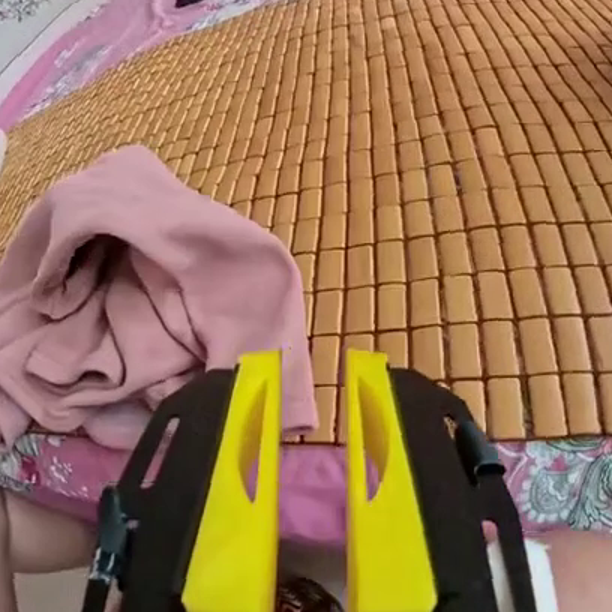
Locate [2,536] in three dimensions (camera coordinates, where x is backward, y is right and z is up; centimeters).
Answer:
(-45.4, -44.7, -32.1)

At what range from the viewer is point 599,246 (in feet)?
1.015

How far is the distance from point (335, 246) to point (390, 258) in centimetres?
5.7

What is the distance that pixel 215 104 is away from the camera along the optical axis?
647mm

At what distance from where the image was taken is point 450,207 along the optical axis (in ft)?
1.243

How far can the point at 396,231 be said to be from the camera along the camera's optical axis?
1.265ft

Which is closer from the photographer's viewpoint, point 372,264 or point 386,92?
point 372,264

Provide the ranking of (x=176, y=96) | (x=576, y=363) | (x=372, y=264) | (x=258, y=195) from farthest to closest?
1. (x=176, y=96)
2. (x=258, y=195)
3. (x=372, y=264)
4. (x=576, y=363)

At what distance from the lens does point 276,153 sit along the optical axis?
20.07 inches

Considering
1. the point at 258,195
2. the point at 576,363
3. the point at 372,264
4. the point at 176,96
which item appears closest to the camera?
the point at 576,363

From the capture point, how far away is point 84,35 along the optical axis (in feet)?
4.774

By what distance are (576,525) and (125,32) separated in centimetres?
166.4

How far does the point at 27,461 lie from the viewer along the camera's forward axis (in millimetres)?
413

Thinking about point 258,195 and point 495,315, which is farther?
point 258,195

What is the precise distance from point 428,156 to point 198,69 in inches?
22.63

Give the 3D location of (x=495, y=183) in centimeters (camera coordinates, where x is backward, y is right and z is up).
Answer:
(-37.5, 18.2, 12.1)

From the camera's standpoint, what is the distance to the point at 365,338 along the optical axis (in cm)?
33.8

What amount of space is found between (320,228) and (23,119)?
51.59 inches

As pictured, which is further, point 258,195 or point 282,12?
point 282,12

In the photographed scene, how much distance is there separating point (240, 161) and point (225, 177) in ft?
0.108

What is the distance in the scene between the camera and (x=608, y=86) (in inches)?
15.68

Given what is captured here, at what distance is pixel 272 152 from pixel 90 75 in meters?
0.956

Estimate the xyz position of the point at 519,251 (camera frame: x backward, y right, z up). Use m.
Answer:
(-0.331, 0.182, 0.050)
